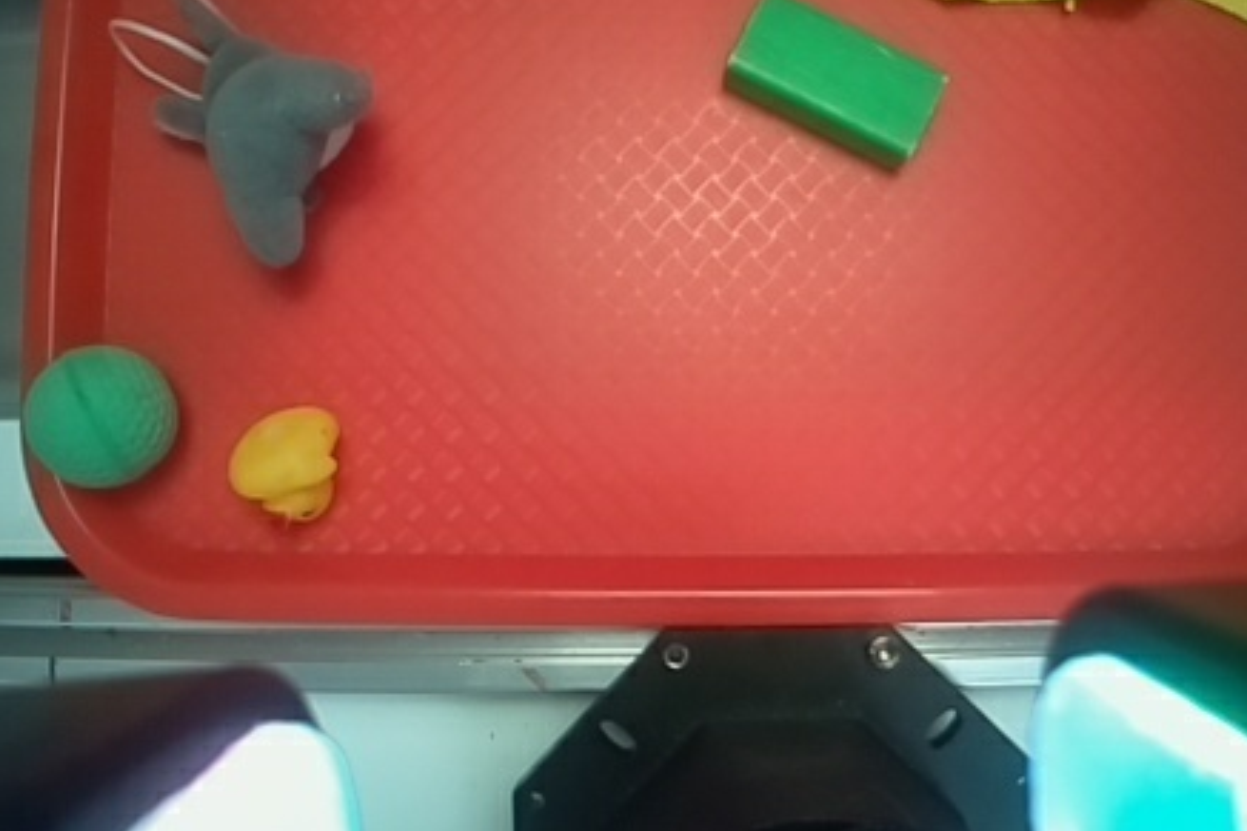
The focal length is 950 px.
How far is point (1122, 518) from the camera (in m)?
0.287
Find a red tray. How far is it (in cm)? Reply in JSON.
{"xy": [694, 552], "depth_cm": 28.4}
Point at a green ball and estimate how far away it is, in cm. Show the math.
Location: (101, 412)
Edge pixels: (24, 418), (178, 418)
Apparent size = 178 - 24 = 154 px
Real size: about 3.9 cm
Distance from the camera = focal length * real size / apparent size = 950 * 3.9 / 154 = 24.1 cm
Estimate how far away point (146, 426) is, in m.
0.259
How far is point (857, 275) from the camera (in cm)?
29.0
